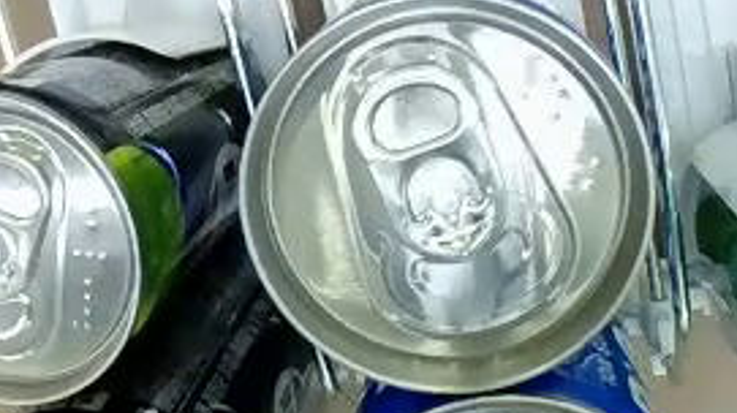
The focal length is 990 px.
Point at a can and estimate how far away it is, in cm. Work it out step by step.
Pixel: (447, 199)
Endpoints: (312, 42), (584, 343)
Size in pixels = sqrt((584 - 312)^2 + (343 - 42)^2) = 406 px
Real size ≈ 5.1 cm
Depth = focal length * real size / size in pixels = 990 * 5.1 / 406 = 12.4 cm
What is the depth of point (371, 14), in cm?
11.6
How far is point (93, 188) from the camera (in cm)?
14.2
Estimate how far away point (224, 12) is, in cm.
24.3
